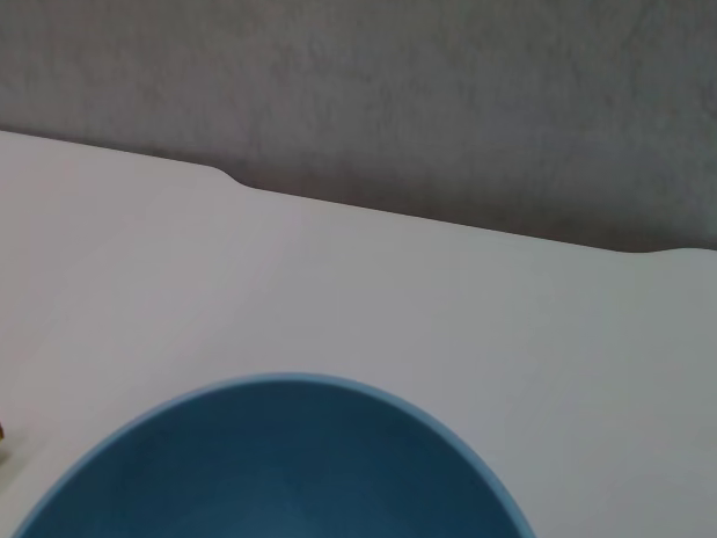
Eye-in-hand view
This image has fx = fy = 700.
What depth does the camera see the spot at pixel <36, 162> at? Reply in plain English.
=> Looking through the camera, the spot at pixel <36, 162> is about 64.6 cm away.
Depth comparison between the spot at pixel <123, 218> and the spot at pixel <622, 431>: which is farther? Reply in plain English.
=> In this photo, of the spot at pixel <123, 218> and the spot at pixel <622, 431>, the more distant one is the spot at pixel <123, 218>.
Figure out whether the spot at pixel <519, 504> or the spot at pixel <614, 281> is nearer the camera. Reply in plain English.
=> Of the spot at pixel <614, 281> and the spot at pixel <519, 504>, the lower depth value goes to the spot at pixel <519, 504>.
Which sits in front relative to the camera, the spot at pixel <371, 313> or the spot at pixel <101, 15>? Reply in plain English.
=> Between the spot at pixel <371, 313> and the spot at pixel <101, 15>, the one closer to the camera is the spot at pixel <371, 313>.
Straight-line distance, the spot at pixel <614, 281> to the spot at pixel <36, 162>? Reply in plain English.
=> A straight line from the spot at pixel <614, 281> to the spot at pixel <36, 162> would be 50.6 cm long.
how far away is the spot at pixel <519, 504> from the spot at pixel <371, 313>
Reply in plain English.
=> As the crow flies, the spot at pixel <371, 313> to the spot at pixel <519, 504> is 16.3 cm.
